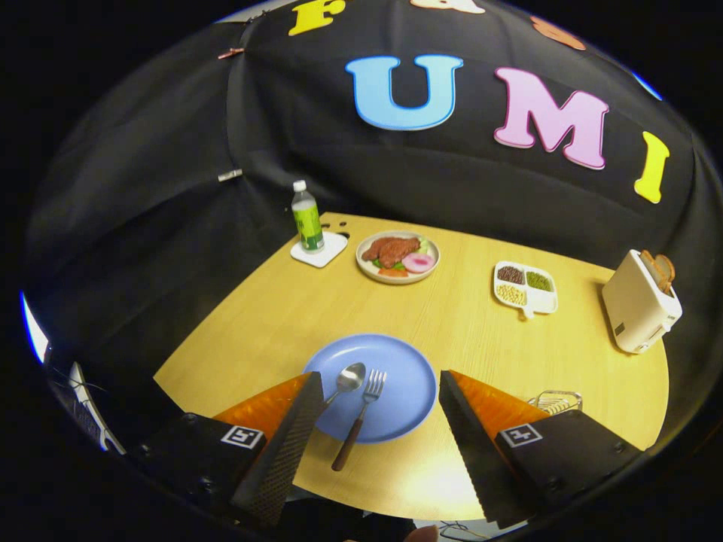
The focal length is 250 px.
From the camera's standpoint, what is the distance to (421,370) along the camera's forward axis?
1.132ft

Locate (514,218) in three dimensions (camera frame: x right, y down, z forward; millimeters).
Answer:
(455, -188, 625)

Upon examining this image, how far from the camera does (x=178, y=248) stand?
0.713 metres

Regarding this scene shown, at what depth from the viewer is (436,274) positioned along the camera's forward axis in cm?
55.5

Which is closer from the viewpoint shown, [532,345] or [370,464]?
[370,464]

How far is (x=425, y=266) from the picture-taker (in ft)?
1.828

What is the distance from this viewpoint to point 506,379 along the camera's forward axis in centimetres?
31.1

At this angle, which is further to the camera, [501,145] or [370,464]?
[501,145]

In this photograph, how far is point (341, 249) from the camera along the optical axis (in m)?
0.666

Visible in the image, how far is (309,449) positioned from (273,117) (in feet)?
3.409

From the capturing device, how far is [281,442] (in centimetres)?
6.7

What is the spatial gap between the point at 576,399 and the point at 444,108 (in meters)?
0.796

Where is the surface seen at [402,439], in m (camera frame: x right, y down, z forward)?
(0.050, 0.268, 0.263)

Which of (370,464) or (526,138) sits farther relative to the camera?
(526,138)

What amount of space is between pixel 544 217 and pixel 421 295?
1.594 feet

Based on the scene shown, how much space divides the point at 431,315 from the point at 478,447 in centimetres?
40.1

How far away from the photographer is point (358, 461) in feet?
0.785
